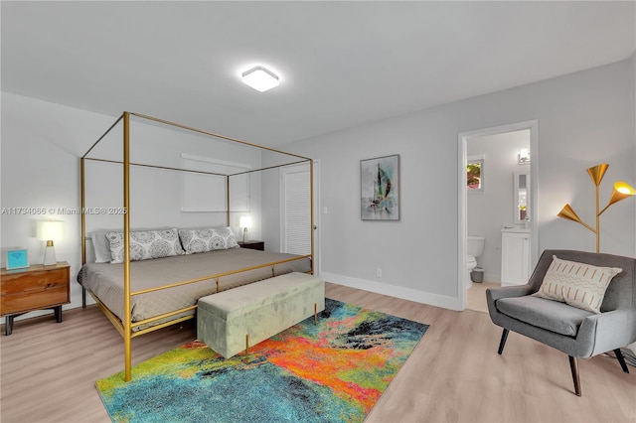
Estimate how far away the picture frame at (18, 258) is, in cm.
268.9
